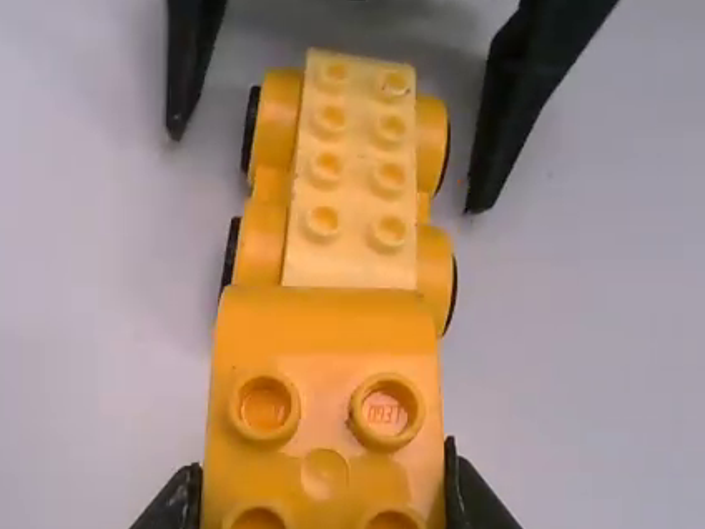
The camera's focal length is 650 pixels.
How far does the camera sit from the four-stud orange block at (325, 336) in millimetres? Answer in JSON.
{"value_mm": 94}
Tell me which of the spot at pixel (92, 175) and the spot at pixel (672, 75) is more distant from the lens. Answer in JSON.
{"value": "spot at pixel (672, 75)"}
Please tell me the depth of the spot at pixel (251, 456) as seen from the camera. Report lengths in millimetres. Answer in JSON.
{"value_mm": 86}
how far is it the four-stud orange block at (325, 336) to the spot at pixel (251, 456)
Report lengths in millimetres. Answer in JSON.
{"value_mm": 20}
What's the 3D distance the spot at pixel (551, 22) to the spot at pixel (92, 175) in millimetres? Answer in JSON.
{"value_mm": 141}
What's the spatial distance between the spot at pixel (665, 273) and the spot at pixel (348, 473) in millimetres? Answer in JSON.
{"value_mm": 175}
